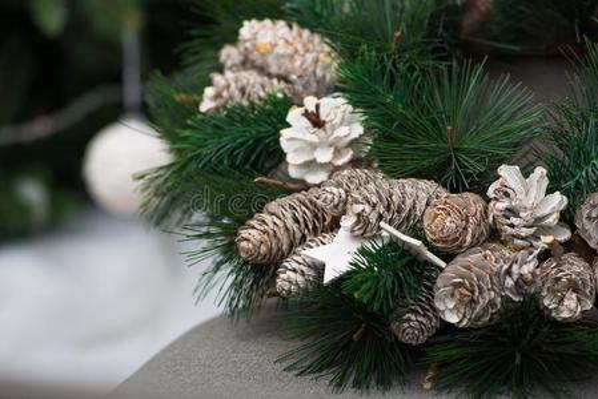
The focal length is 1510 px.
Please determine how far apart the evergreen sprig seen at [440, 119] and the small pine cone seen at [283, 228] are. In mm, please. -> 105 mm
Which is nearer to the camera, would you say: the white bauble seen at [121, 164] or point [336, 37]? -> Point [336, 37]
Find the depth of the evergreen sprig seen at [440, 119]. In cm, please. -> 82.3 cm
